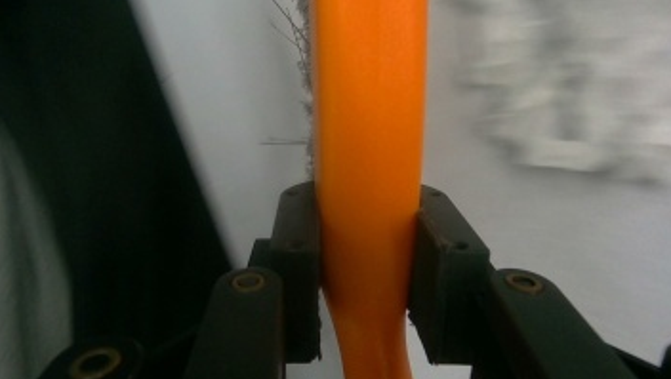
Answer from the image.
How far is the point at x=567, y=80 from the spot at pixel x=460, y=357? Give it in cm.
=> 16.7 centimetres
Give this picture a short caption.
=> Robot gripper holding an orange object
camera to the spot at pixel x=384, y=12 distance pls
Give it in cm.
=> 7.9 centimetres
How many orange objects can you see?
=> I can see one orange object.
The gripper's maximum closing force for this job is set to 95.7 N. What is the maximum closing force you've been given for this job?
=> The maximum closing force is 95.7 N.
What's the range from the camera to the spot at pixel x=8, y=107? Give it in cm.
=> 28.3 centimetres
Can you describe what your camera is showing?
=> My dark gripper fingers are closed around a smooth orange shaft with dark bristly fibers along its left side, above a pale surface with a blurry whitish object on the right and something dark on the left.
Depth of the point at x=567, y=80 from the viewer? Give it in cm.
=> 19.7 centimetres
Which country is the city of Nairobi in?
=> Kenya
